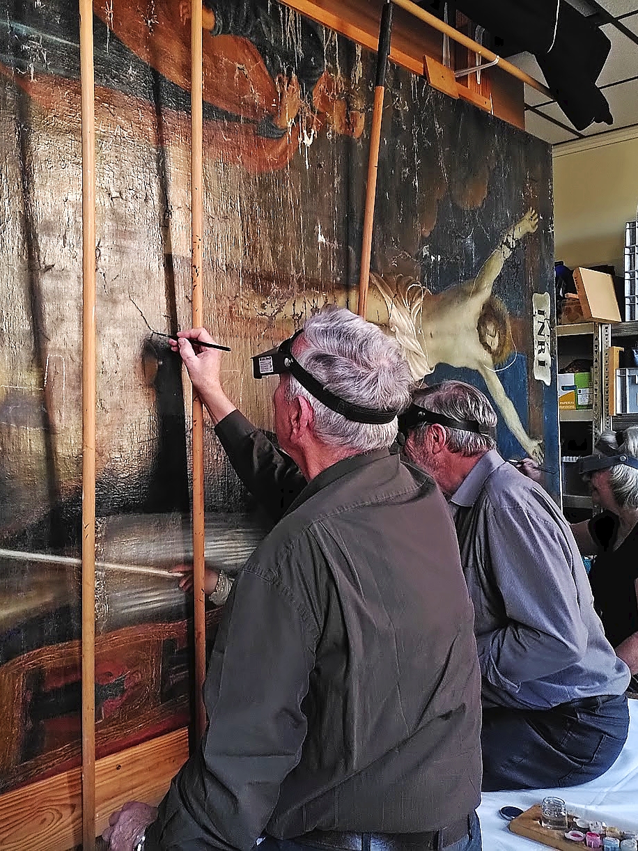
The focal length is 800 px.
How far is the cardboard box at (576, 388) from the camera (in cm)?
425.4
